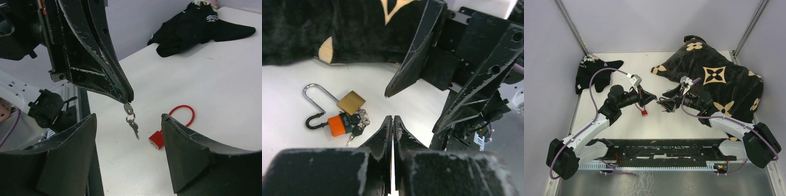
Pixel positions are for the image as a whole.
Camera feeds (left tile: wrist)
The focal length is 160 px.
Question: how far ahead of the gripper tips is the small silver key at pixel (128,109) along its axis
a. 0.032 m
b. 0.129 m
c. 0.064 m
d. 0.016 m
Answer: d

